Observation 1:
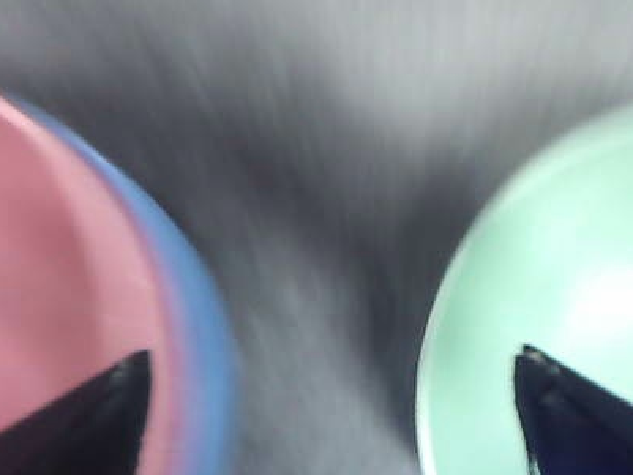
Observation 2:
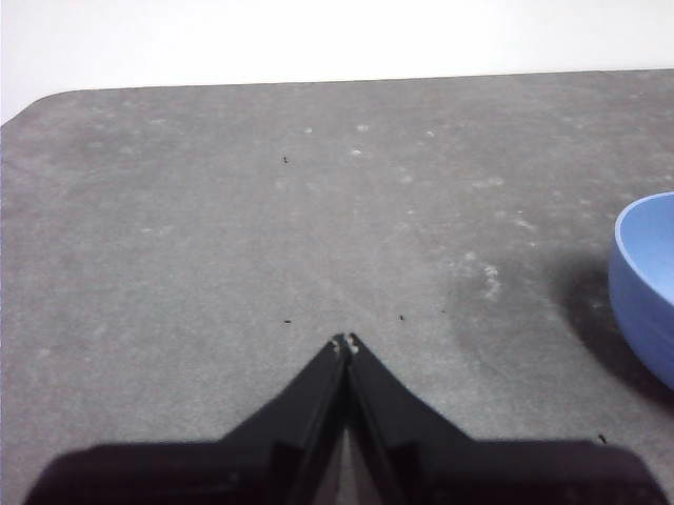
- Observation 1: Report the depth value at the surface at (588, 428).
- ~10.4 centimeters
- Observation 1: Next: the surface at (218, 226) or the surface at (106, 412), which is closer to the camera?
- The surface at (106, 412)
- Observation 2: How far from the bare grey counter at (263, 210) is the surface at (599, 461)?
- ~38.2 centimeters
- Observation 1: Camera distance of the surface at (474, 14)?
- ~26.3 centimeters
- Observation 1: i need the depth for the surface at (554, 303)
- ~23.8 centimeters
